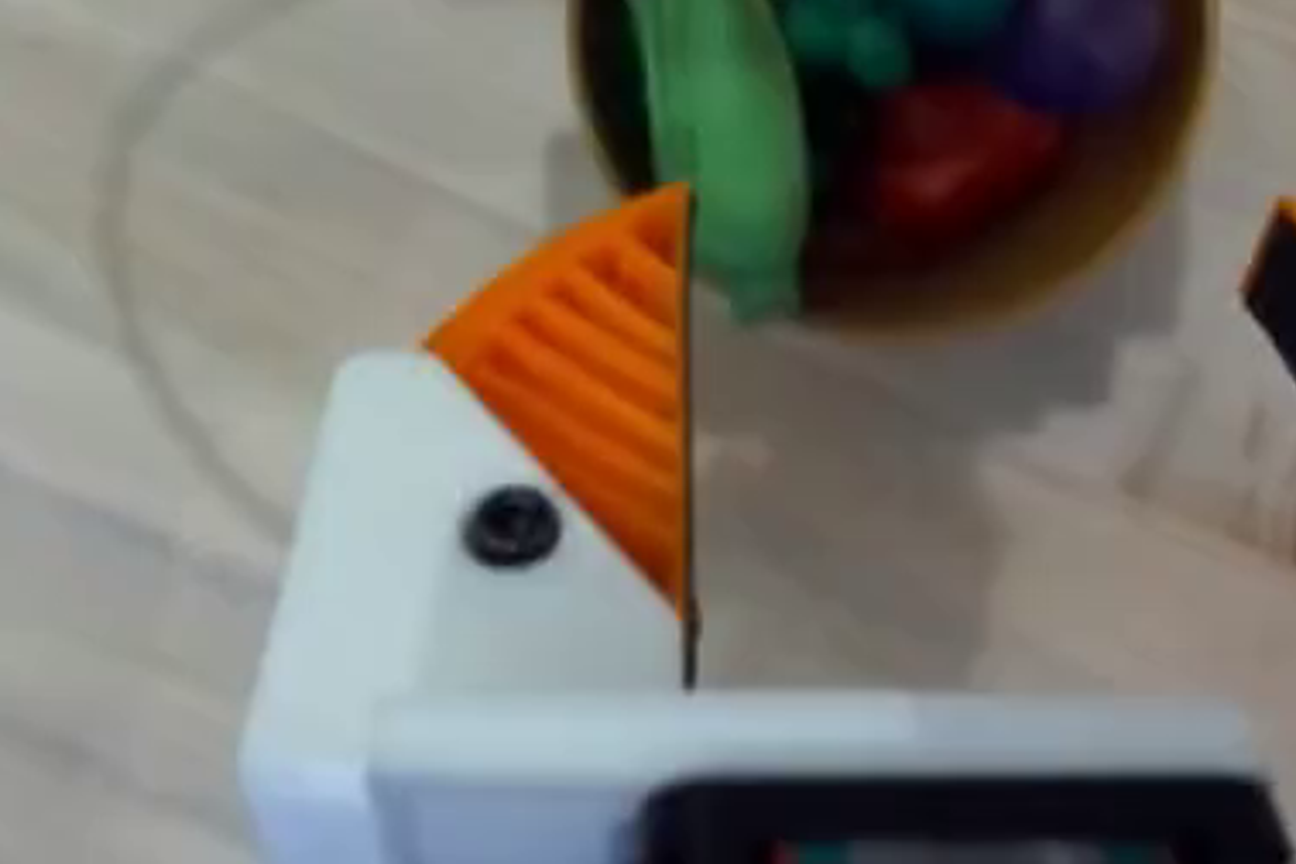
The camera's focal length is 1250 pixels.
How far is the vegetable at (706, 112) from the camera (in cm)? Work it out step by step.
Physical size: about 3.7 cm
Edge pixels: (648, 123), (800, 97)
Size in the image = sqrt((800 - 648)^2 + (123 - 97)^2) = 154 px
Distance = focal length * physical size / size in the image = 1250 * 3.7 / 154 = 30.0 cm
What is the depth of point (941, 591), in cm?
38.4
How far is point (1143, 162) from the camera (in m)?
0.298
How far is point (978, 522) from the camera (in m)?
0.384
